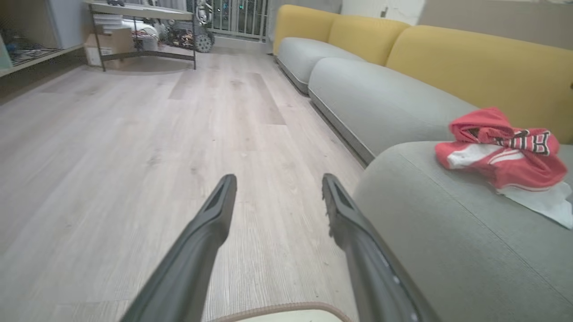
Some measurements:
What's the z-distance of pixel (216, 173) from the camera? Report lengths in centimetres. A rough figure will do.
=> 89
For this image, determine the depth of pixel (75, 266). Report lengths in centimetres. A rough figure will do.
=> 51
Can you tell how far pixel (503, 167) is from the camera? Report lengths in centimetres. A rough figure will do.
=> 38
Depth reading at pixel (217, 273)? Report lengths in centimetres. A rough figure will do.
=> 56
Measure pixel (217, 273) to pixel (129, 201), straight line. Report lengths in centimetres. A rough figure will do.
=> 40
